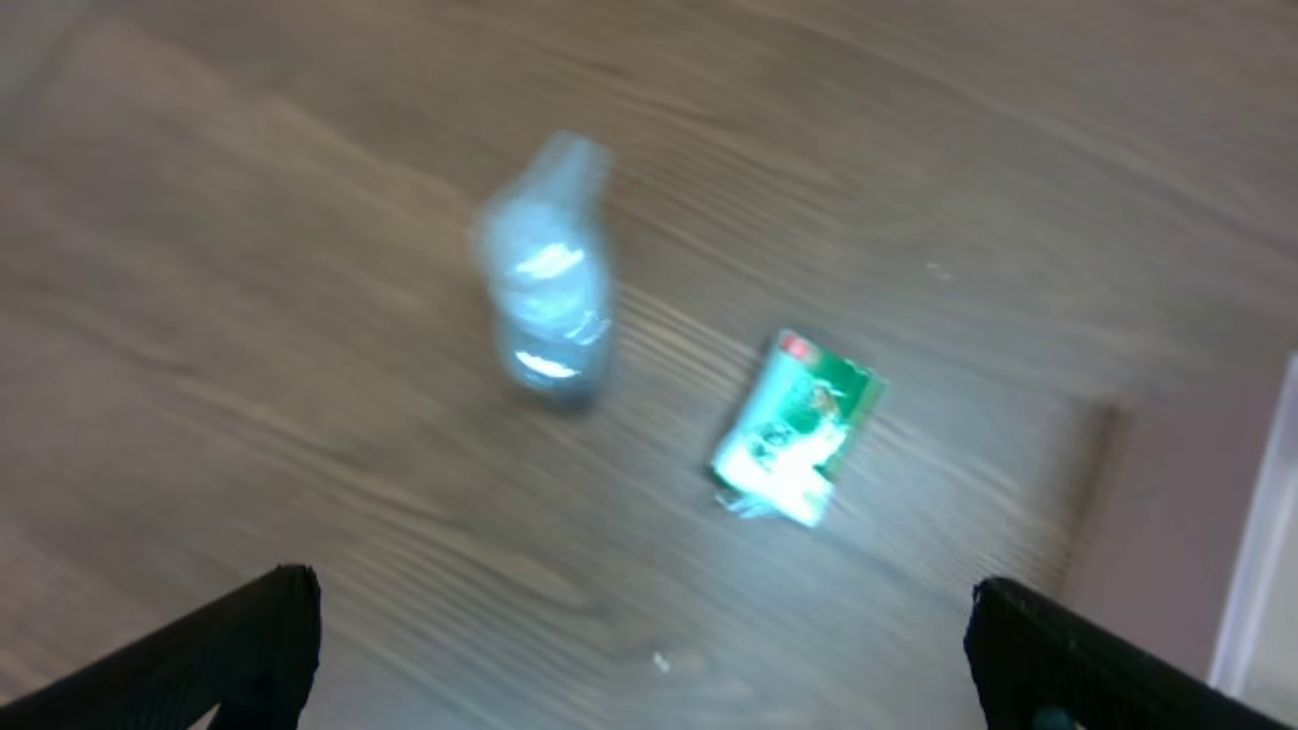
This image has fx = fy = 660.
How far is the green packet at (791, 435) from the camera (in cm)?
33.6
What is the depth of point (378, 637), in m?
0.347
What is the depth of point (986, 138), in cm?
40.2
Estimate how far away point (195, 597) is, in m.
0.351
